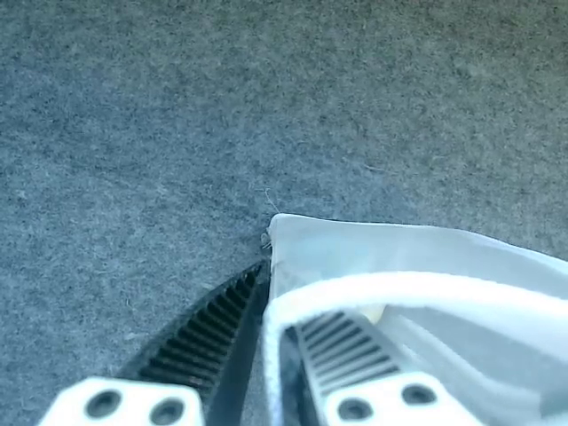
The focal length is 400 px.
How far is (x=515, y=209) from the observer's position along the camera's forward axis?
25.3 cm

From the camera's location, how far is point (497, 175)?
0.253 m

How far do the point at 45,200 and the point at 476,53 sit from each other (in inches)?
10.78

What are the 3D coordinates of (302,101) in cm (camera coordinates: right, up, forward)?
(1.3, 6.4, 24.3)

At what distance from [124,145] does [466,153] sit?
0.678 feet

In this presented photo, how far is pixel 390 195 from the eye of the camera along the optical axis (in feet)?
0.806

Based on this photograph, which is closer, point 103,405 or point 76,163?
point 103,405

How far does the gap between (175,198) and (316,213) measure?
8.3 centimetres

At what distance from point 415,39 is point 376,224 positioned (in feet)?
0.389

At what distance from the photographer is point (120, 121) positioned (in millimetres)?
233

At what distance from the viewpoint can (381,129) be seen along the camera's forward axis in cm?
24.7

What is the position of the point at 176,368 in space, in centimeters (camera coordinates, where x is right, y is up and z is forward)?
(-2.2, -3.4, 8.5)

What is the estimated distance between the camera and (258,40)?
0.242 metres

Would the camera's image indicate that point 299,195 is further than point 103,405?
Yes

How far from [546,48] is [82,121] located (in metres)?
0.292

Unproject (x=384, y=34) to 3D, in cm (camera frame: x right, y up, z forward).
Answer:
(6.5, 10.7, 25.0)

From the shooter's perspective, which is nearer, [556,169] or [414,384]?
[414,384]

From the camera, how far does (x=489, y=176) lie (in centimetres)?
25.3

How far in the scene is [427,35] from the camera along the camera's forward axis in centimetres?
25.2

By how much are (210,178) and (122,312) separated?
0.091 metres

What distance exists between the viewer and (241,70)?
240 mm
